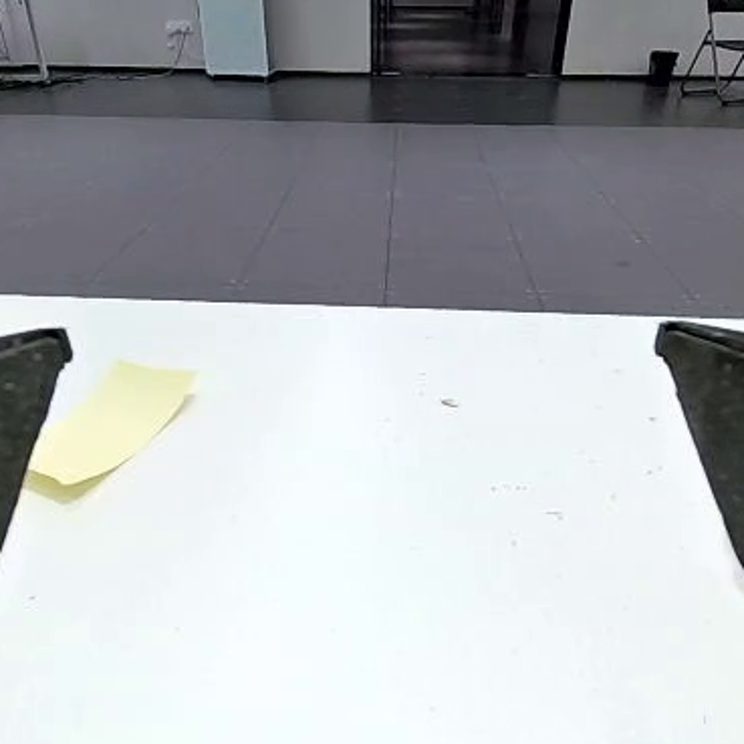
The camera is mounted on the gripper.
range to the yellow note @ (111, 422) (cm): 30
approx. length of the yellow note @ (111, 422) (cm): 8
